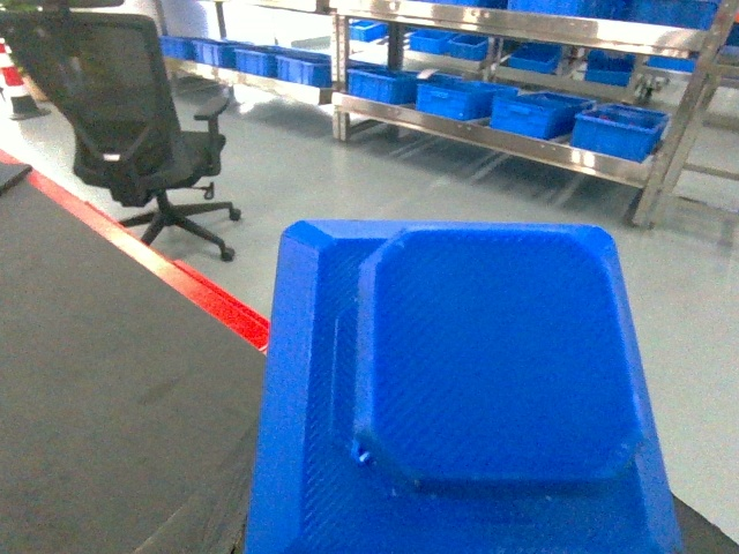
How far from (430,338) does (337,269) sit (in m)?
0.019

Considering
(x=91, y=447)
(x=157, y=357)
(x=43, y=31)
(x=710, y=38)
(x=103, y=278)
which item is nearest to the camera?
(x=91, y=447)

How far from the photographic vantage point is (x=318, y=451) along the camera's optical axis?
0.062 m

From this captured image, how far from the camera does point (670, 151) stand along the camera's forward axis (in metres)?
2.170

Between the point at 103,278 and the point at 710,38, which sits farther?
the point at 710,38

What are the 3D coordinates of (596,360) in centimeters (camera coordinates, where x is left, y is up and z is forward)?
(-2.8, -0.9, 6.0)

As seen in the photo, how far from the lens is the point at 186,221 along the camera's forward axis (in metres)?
2.033

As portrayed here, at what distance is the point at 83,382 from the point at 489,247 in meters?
0.513

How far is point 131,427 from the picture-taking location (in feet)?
1.372

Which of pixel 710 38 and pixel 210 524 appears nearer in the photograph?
pixel 210 524

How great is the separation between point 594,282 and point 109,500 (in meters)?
0.421

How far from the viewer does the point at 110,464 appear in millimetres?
389

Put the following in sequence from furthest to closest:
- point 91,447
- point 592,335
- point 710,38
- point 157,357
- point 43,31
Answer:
point 710,38
point 43,31
point 157,357
point 91,447
point 592,335

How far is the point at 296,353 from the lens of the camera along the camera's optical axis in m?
0.069

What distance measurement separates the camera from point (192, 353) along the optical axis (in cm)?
49.7

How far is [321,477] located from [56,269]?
704mm

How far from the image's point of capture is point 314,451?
62 mm

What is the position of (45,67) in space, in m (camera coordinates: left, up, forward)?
(1.054, 0.696, 1.460)

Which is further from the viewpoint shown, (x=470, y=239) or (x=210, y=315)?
(x=210, y=315)

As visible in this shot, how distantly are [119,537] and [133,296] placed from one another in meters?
0.314

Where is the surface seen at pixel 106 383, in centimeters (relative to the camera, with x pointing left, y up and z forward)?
(27.2, -9.5, 46.0)

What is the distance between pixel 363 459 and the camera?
60 mm

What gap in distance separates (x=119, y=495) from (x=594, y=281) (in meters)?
0.420
